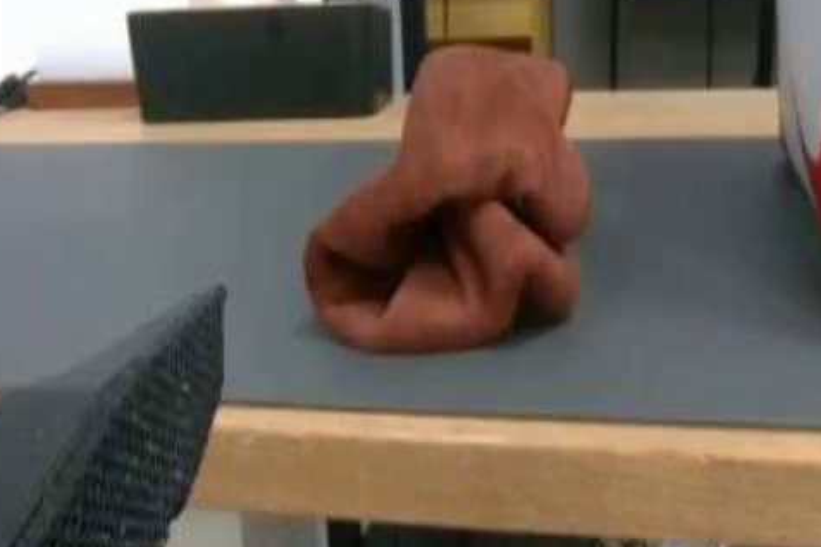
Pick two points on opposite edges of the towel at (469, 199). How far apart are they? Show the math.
Real span ≈ 9.0 cm
Edge pixels: (346, 199), (589, 199)
Span in pixels = 589 − 346 = 243 px
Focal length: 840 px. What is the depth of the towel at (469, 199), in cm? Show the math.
Depth = focal length × real span / span in pixels = 840 × 9.0 / 243 = 31.1 cm
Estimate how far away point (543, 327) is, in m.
0.31
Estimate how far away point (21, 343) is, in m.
0.32
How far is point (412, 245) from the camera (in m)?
0.31
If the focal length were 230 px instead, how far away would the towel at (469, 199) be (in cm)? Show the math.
Depth = focal length × real span / span in pixels = 230 × 9.0 / 243 = 8.5 cm
